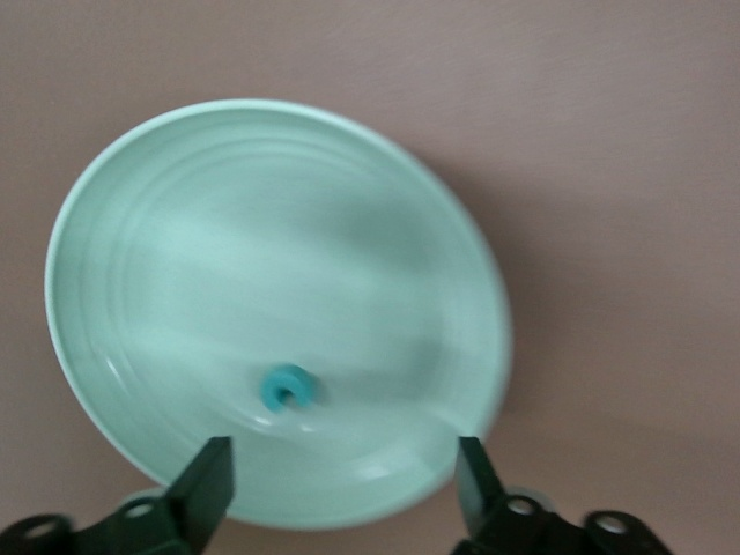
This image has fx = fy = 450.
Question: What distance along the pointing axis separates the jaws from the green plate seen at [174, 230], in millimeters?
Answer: Approximately 39 mm.

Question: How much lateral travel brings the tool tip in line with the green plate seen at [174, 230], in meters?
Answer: Best guess: 0.078 m left.

